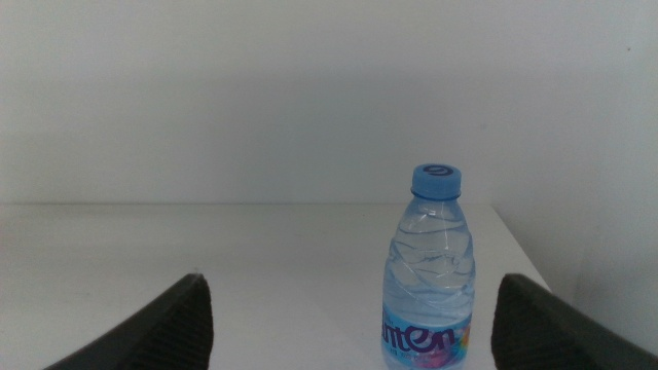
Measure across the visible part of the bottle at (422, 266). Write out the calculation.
True span ≈ 6.0 cm
Opposite edges: (385, 266), (474, 268)
Span in pixels = √((474 - 385)² + (268 - 266)²) = 89 px
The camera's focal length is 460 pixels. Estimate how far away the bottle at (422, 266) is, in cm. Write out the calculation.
Depth = focal length · true span / span in pixels = 460 · 6.0 / 89 = 31.0 cm
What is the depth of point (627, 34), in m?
0.547
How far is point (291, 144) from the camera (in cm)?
61.6
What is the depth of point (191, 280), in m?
0.110
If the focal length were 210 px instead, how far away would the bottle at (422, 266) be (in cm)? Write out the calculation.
Depth = focal length · true span / span in pixels = 210 · 6.0 / 89 = 14.2 cm
